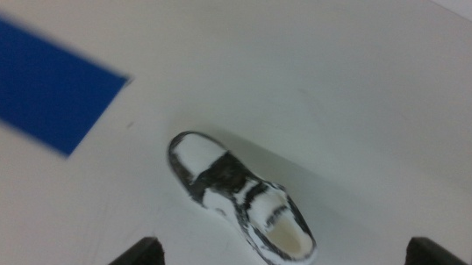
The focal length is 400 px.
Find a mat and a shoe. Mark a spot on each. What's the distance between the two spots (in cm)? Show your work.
Mat: at (38, 83), depth ≈ 37.6 cm
Shoe: at (240, 202), depth ≈ 31.8 cm
Difference across the image ≈ 22.1 cm
Depth difference = 37.6 - 31.8 = 5.8 cm
Distance = √(difference across the image² + depth difference²) = √(22.1² + 5.8²) = 22.8 cm
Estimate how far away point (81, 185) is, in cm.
34.7
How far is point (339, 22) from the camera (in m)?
0.470
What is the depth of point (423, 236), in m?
0.395
